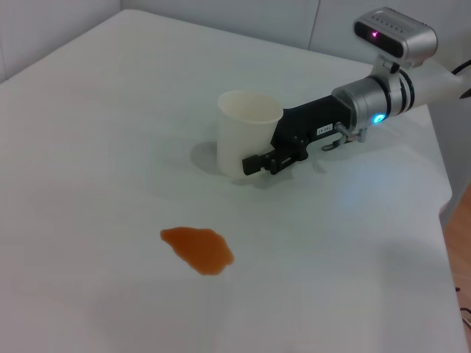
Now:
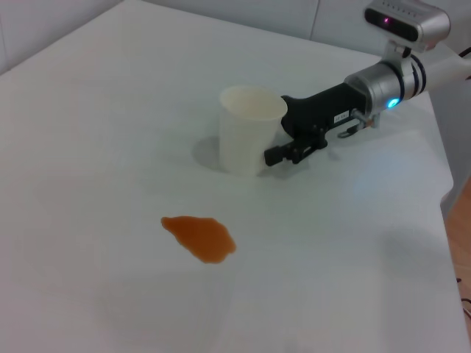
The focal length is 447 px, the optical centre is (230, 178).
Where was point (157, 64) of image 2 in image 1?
[156, 74]
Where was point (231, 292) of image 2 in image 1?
[229, 304]
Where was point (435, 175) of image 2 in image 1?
[433, 185]
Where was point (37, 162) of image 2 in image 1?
[35, 172]
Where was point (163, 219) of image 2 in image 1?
[161, 232]
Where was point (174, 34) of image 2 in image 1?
[172, 45]
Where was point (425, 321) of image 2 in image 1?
[424, 334]
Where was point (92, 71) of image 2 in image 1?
[91, 81]
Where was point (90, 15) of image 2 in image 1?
[89, 25]
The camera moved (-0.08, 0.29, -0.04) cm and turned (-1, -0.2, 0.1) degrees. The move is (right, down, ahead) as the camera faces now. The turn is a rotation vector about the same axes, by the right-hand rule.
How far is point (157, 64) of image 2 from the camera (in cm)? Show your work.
Match in image 1: (156, 74)
Lens distortion: small
Corrected for the turn = (156, 74) rotated by (1, 0.2, -0.1) degrees = (157, 66)
Shift in y = 66 − 64 = 2 px, too small to triangulate
Depth by eye ≈ 69.0 cm
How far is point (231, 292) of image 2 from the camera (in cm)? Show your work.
Match in image 1: (229, 304)
Lens distortion: small
Corrected for the turn = (229, 304) rotated by (1, 0.2, -0.1) degrees = (231, 296)
Shift in y = 296 − 292 = 4 px, too small to triangulate
Depth by eye ≈ 37.1 cm
